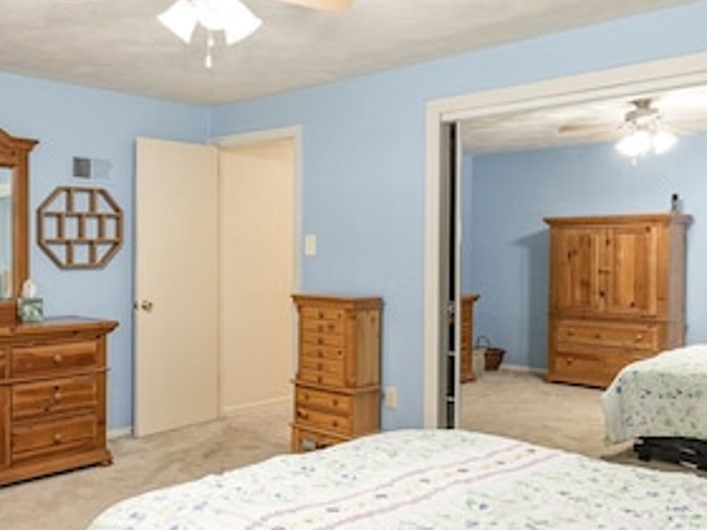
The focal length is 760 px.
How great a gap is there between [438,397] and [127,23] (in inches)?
102

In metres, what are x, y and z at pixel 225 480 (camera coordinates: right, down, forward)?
(-0.37, 0.63, 2.15)

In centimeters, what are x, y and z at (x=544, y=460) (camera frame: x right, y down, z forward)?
(59, 63, 260)

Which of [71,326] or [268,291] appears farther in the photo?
[268,291]

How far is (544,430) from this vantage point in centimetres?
422

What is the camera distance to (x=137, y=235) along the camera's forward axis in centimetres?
504

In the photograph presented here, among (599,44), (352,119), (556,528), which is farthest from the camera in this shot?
(352,119)

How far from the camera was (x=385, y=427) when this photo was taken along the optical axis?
4676 mm

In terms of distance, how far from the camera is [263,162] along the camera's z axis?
6375 millimetres

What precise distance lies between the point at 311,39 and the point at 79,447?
2.60 metres

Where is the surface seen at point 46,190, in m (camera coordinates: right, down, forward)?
(-1.95, -0.48, 4.55)

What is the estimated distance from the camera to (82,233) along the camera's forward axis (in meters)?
4.75

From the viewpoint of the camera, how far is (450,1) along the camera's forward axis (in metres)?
3.43

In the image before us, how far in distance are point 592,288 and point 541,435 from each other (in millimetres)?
803

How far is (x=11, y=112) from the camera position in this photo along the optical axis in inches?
171

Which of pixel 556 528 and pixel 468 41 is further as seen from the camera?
pixel 468 41

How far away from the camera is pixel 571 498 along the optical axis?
2232 mm

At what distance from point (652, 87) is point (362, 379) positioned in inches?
81.9

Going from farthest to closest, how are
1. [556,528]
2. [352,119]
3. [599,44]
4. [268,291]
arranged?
[268,291], [352,119], [599,44], [556,528]

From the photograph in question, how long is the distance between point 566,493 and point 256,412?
3995 mm

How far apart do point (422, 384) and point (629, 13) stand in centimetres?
211

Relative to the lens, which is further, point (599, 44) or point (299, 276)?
point (299, 276)

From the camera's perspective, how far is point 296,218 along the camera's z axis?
16.9 ft
